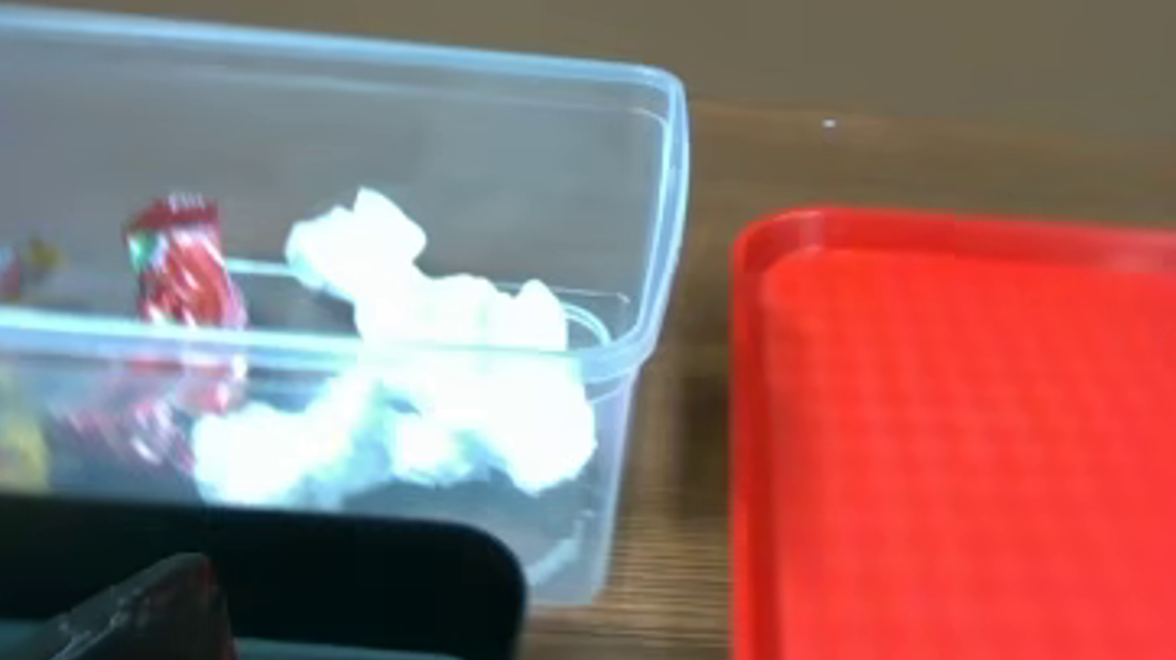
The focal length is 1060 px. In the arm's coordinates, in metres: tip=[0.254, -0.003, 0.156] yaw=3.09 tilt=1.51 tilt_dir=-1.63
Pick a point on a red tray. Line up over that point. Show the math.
Red tray: pixel (1067, 414)
Spot straight below the gripper: below the image
Gap right in the image ≈ 0.133 m
Gap up in the image ≈ 0.241 m
Image right, in the arm's axes = (cos(yaw), sin(yaw)) = (cos(3.09), sin(3.09)) = (-0.999, 0.052)
Image up, in the arm's axes = (-sin(yaw), cos(yaw)) = (-0.052, -0.999)
Move = gap right · image right + gap up · image up = 0.133 · (-0.999, 0.052) + 0.241 · (-0.052, -0.999) = (-0.145, -0.234) m
New position = tip + move = (0.254, -0.003) + (-0.145, -0.234) = (0.109, -0.237) m
Distance to move = √((-0.145)² + (-0.234)²) = 0.275 m
Lined up before moving (within 0.02 m)? 0.275 ≥ 0.02, so no
